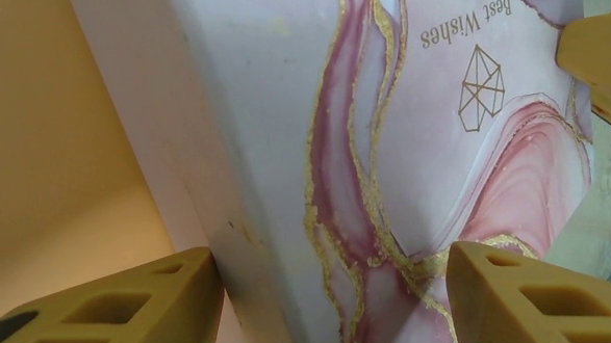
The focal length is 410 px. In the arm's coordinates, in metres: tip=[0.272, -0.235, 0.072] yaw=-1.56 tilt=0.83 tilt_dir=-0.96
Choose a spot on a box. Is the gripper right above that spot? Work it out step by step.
Box: at (416, 23)
Where the gripper would land: (332, 261)
Offset right in the picture ≈ 0.009 m
Offset up in the picture ≈ 0.054 m
Picture right, in the arm's axes = (cos(yaw), sin(yaw)) = (cos(-1.56), sin(-1.56)) = (0.011, -1.000)
Picture up, in the arm's axes = (-sin(yaw), cos(yaw)) = (1.000, 0.011)
Move = offset right × picture right + offset up × picture up = 0.009 × (0.011, -1.000) + 0.054 × (1.000, 0.011) = (0.054, -0.008) m
Target = tip + move = (0.272, -0.235) + (0.054, -0.008) = (0.326, -0.243) m
Distance to move = √(0.054² + (-0.008)²) = 0.055 m
Lined up (within 0.02 m)? 0.055 ≥ 0.02, so no
